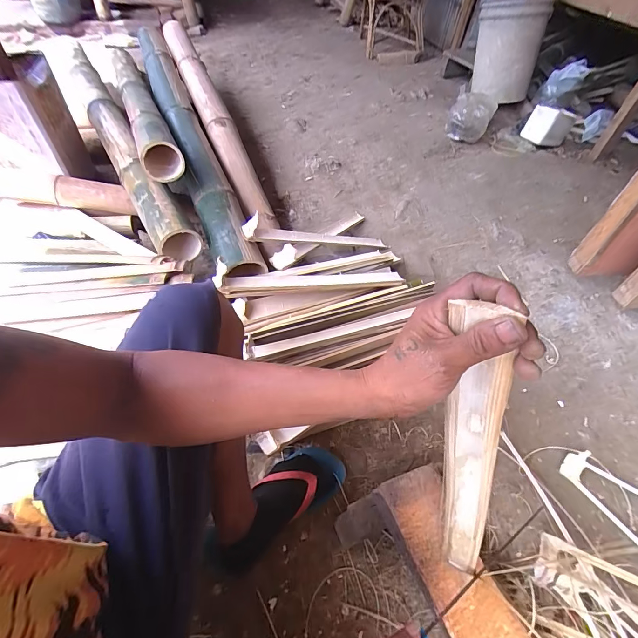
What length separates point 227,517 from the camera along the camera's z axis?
51.3cm

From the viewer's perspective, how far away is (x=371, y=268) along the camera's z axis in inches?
36.64

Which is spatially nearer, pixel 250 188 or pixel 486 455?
pixel 486 455

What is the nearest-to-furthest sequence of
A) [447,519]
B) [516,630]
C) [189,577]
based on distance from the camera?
[189,577]
[447,519]
[516,630]

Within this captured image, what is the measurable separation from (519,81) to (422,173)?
3.301 feet

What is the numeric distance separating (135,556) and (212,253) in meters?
0.625

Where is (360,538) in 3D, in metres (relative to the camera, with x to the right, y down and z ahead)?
(0.070, 0.372, 0.606)

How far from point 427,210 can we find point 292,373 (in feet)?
3.527

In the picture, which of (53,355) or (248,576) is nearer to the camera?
(53,355)

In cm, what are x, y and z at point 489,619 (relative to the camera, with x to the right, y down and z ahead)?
(24.4, 42.9, 51.1)

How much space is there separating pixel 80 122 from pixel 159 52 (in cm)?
49.3

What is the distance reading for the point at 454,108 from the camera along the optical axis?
156.0cm

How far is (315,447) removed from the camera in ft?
2.361

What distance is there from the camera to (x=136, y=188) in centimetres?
87.9

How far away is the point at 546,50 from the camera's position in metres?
2.053

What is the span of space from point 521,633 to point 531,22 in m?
2.353

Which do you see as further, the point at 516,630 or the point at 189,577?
the point at 516,630

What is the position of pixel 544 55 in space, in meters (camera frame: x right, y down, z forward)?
(1.311, -1.533, 2.080)

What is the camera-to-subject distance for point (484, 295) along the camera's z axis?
249 millimetres

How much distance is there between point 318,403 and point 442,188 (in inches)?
48.33

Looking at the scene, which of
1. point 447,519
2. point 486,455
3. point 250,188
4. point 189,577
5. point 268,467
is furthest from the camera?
point 250,188

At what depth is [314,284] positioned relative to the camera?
32.32 inches

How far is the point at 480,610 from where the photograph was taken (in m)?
0.516
